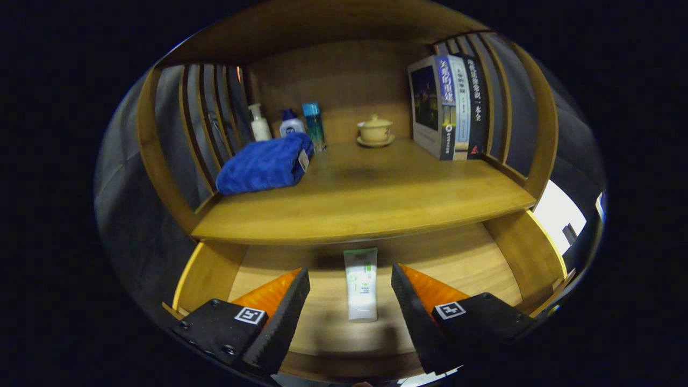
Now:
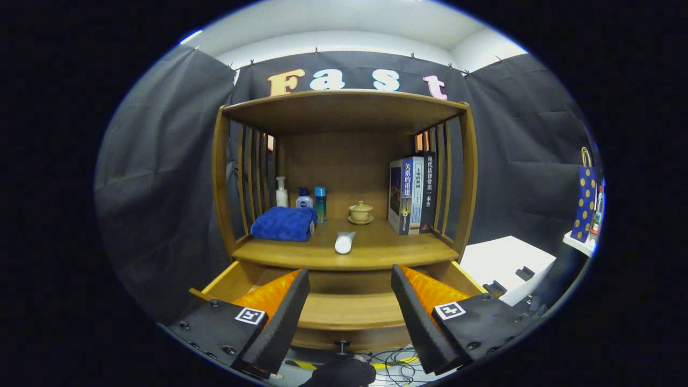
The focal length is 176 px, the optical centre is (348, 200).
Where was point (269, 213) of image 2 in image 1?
[241, 153]
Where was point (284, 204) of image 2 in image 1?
[264, 137]
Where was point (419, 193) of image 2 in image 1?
[465, 100]
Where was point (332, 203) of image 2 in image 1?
[331, 124]
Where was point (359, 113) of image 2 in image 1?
[352, 6]
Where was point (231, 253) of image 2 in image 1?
[190, 231]
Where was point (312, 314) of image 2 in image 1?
[323, 308]
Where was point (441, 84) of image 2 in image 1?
out of view
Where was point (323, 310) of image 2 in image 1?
[340, 300]
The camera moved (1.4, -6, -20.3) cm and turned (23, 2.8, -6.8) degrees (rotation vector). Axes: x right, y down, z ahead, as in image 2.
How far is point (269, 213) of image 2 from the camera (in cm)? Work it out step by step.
In image 1: (241, 153)
Lens distortion: too large to triangulate
Depth ≈ 55.2 cm
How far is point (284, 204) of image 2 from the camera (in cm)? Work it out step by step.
In image 1: (264, 137)
Lens distortion: too large to triangulate
Depth ≈ 67.0 cm
